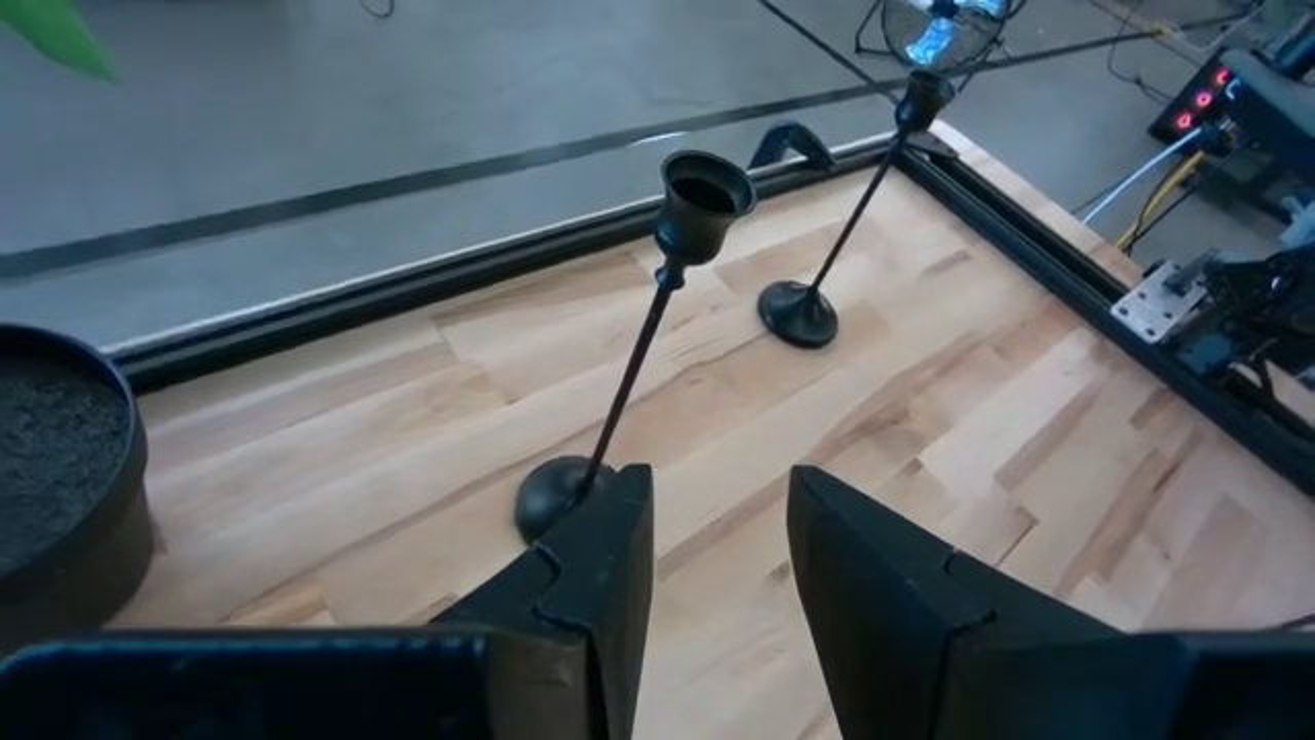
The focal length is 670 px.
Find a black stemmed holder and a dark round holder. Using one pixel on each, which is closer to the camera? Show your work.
Black stemmed holder: pixel (709, 186), depth ≈ 22.3 cm
Dark round holder: pixel (796, 311), depth ≈ 53.2 cm
Comparison: 22.3 < 53.2
Closer: black stemmed holder
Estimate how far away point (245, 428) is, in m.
0.363
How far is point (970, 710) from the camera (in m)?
0.056
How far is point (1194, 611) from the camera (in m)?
0.466
